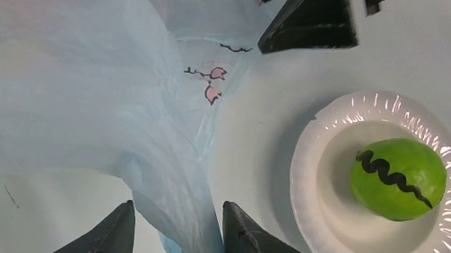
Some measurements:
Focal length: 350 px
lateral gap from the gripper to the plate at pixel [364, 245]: right 192 mm
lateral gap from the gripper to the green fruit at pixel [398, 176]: right 194 mm
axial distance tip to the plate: 82 mm
